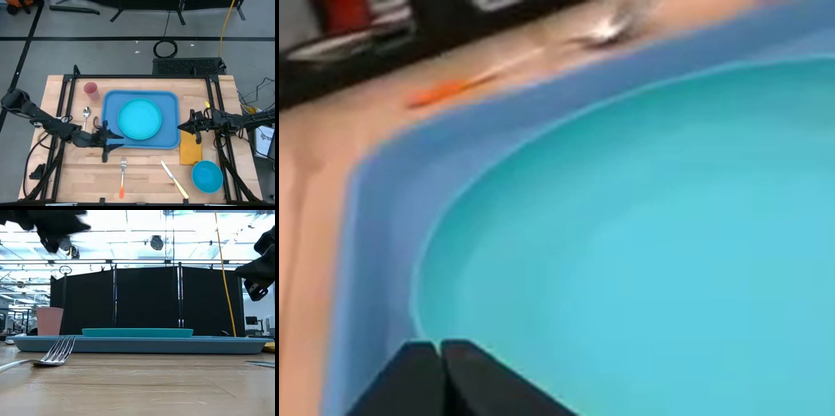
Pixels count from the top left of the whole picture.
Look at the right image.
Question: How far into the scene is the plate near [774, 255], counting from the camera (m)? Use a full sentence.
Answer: The z-distance from the camera to the plate near [774, 255] is 0.359 metres.

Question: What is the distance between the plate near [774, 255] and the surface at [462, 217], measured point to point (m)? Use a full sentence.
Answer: Measured point to point, the plate near [774, 255] and the surface at [462, 217] are 0.134 metres apart.

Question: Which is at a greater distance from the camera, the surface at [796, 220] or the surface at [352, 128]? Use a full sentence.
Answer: Of the surface at [796, 220] and the surface at [352, 128], the more distant from the viewpoint is the surface at [352, 128].

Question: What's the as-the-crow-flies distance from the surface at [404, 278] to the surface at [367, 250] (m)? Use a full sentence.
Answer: The real-world distance between the surface at [404, 278] and the surface at [367, 250] is approximately 0.026 metres.

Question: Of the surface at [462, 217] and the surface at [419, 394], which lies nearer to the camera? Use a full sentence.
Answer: In the depth comparison of the surface at [462, 217] and the surface at [419, 394], the closer one is the surface at [419, 394].

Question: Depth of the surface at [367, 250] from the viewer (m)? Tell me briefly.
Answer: The surface at [367, 250] sits 0.419 metres from the camera.

